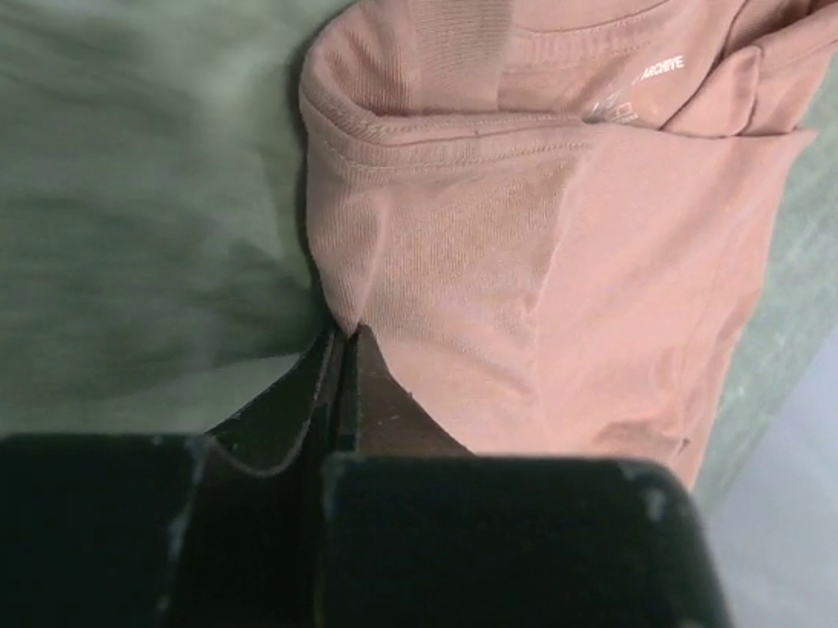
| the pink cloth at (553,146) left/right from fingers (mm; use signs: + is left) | -53 |
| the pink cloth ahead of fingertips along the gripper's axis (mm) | 44 |
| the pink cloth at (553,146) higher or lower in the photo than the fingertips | higher |
